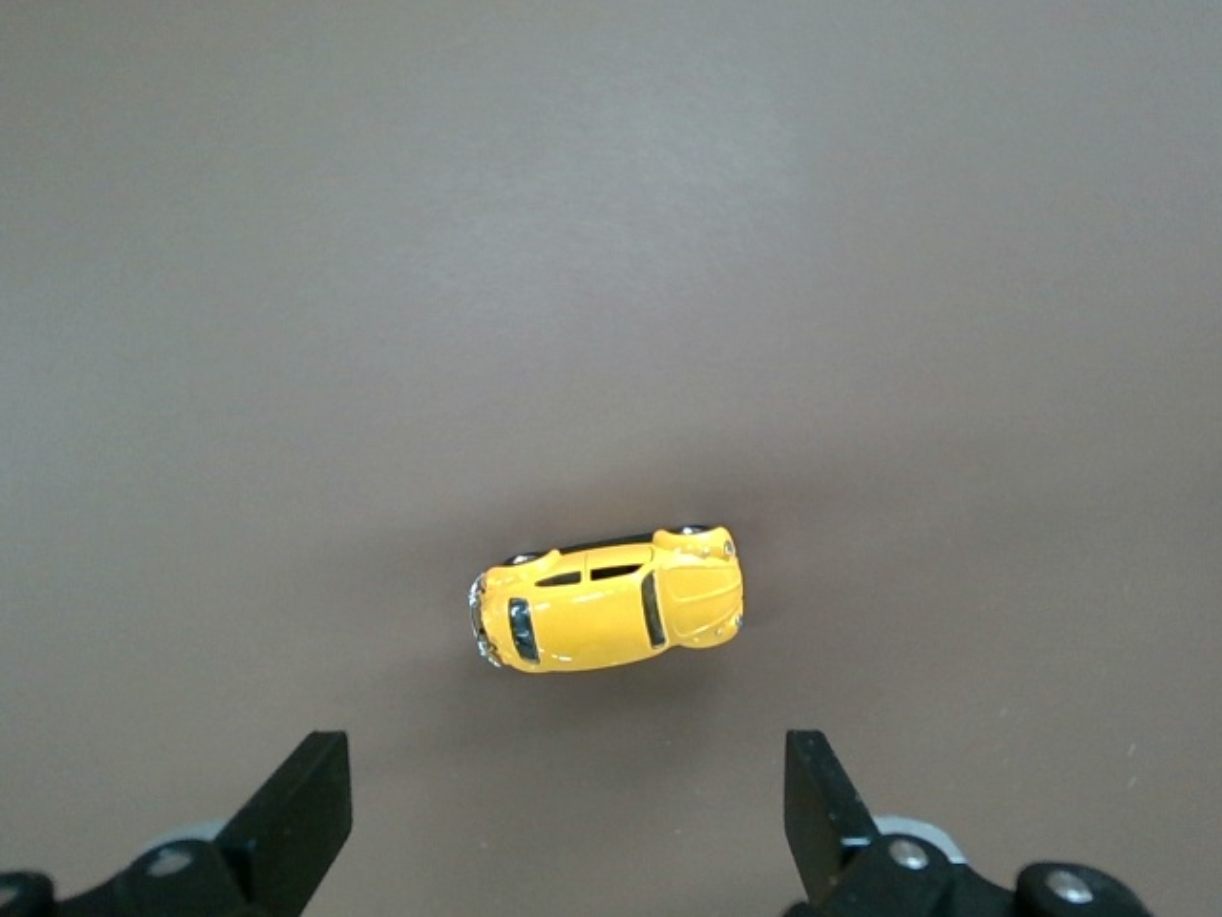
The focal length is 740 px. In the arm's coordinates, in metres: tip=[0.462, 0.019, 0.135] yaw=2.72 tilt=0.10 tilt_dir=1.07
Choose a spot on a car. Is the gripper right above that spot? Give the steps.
Car: pixel (621, 600)
Where the gripper would land: (591, 575)
Error right in the picture ~ 0.011 m
Error up in the picture ~ -0.008 m
Picture right, in the arm's axes = (cos(yaw), sin(yaw)) = (cos(2.72), sin(2.72)) = (-0.912, 0.409)
Picture up, in the arm's axes = (-sin(yaw), cos(yaw)) = (-0.409, -0.912)
Move = error right * picture right + error up * picture up = 0.011 * (-0.912, 0.409) + (-0.008) * (-0.409, -0.912) = (-0.007, 0.012) m
Target = tip + move = (0.462, 0.019) + (-0.007, 0.012) = (0.455, 0.031) m
Distance to move = sqrt((-0.007)**2 + 0.012**2) = 0.014 m
Lined up (within 0.02 m)? 0.014 < 0.02, so yes
